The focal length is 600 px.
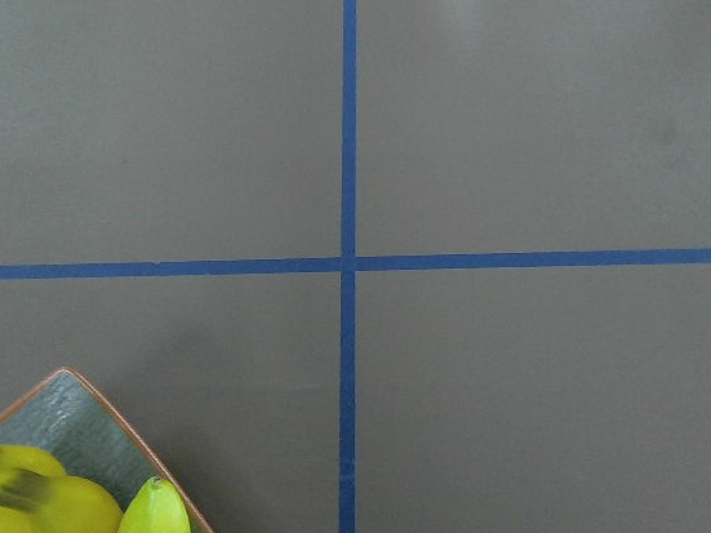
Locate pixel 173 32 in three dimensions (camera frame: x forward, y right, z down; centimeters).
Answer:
(47.2, -14.3, -18.4)

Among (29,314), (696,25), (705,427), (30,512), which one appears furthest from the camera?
(696,25)

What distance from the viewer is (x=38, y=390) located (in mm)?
337

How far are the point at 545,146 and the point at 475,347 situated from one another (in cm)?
15.3

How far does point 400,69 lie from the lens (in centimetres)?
45.0

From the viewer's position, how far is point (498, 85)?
17.35 inches

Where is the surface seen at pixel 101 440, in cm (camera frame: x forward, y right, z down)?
(33.4, -14.2, 9.8)

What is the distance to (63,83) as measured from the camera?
466 millimetres

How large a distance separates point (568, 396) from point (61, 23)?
18.68 inches

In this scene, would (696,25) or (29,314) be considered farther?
(696,25)

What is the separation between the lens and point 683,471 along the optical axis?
1.183 feet

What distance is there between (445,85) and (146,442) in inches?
12.76

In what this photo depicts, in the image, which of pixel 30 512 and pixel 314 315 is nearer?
pixel 30 512

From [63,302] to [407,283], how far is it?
0.782 feet

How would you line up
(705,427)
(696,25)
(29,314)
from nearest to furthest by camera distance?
(705,427) < (29,314) < (696,25)

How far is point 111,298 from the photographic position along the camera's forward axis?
41.5 centimetres

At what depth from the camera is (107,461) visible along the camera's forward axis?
33.5 cm

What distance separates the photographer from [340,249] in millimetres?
414

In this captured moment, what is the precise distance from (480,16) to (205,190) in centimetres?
24.6

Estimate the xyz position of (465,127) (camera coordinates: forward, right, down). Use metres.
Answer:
(0.433, 0.079, -0.101)

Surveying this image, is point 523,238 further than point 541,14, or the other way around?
point 541,14

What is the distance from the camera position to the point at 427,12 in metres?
0.462

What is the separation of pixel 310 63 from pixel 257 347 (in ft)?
0.716
